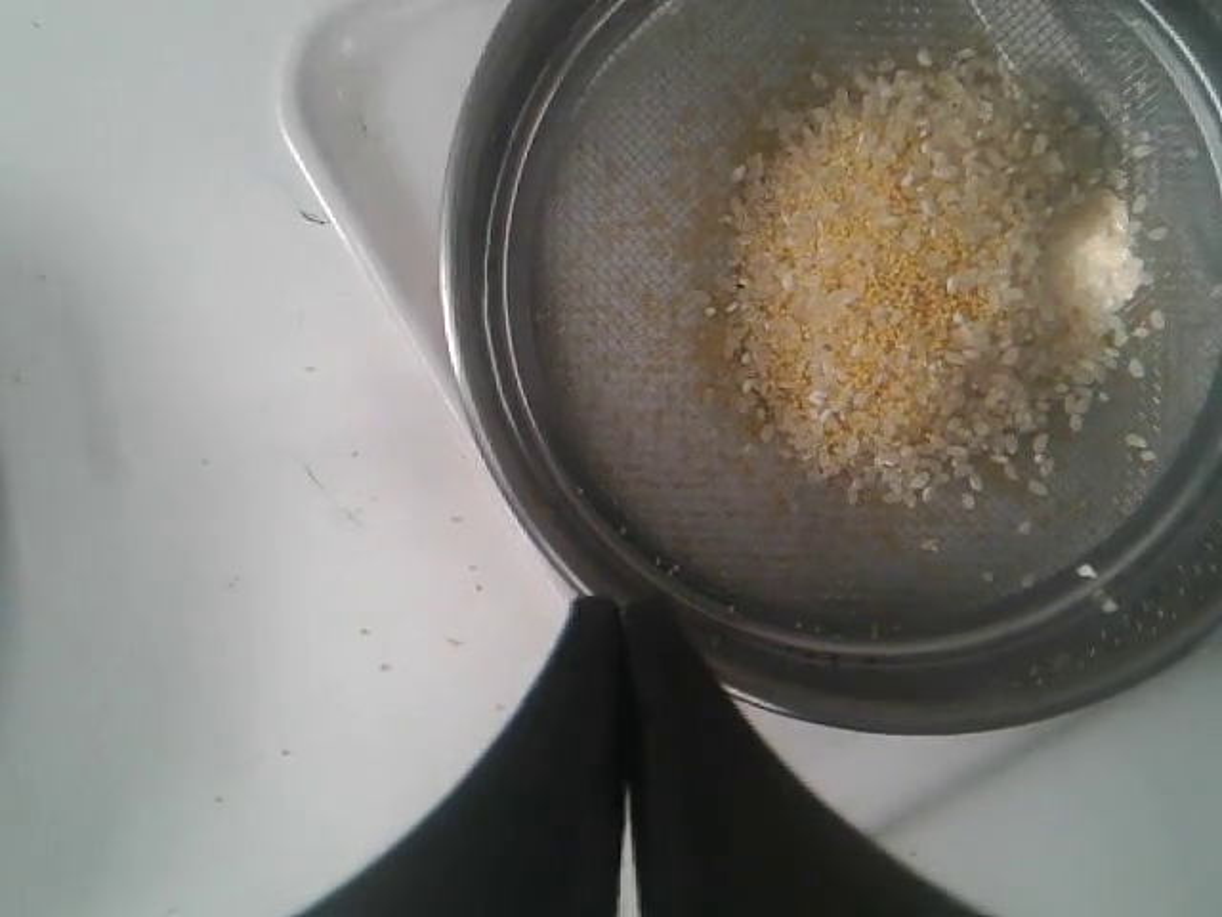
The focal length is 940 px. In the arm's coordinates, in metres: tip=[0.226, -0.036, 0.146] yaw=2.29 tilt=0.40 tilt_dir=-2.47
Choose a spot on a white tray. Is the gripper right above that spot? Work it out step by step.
White tray: pixel (373, 161)
Going straight down, the gripper lands at: (606, 567)
Offset right in the picture ≈ -0.064 m
Offset up in the picture ≈ 0.106 m
Picture right, in the arm's axes = (cos(yaw), sin(yaw)) = (cos(2.29), sin(2.29)) = (-0.659, 0.752)
Picture up, in the arm's axes = (-sin(yaw), cos(yaw)) = (-0.752, -0.659)
Move = offset right * picture right + offset up * picture up = -0.064 * (-0.659, 0.752) + 0.106 * (-0.752, -0.659) = (-0.038, -0.118) m
New position = tip + move = (0.226, -0.036) + (-0.038, -0.118) = (0.188, -0.154) m
Length of the move = sqrt((-0.038)^2 + (-0.118)^2) = 0.124 m
Lined up (within 0.02 m)? 0.124 >= 0.02, so no
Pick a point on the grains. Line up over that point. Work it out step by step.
Grains: pixel (898, 287)
Going straight down, the gripper lands at: (606, 567)
Offset right in the picture ≈ 0.073 m
Offset up in the picture ≈ 0.069 m
Picture right, in the arm's axes = (cos(yaw), sin(yaw)) = (cos(2.29), sin(2.29)) = (-0.659, 0.752)
Picture up, in the arm's axes = (-sin(yaw), cos(yaw)) = (-0.752, -0.659)
Move = offset right * picture right + offset up * picture up = 0.073 * (-0.659, 0.752) + 0.069 * (-0.752, -0.659) = (-0.100, 0.009) m
New position = tip + move = (0.226, -0.036) + (-0.100, 0.009) = (0.126, -0.027) m
Length of the move = sqrt((-0.100)^2 + 0.009^2) = 0.100 m
Lined up to begin with (within 0.02 m)? 0.100 >= 0.02, so no
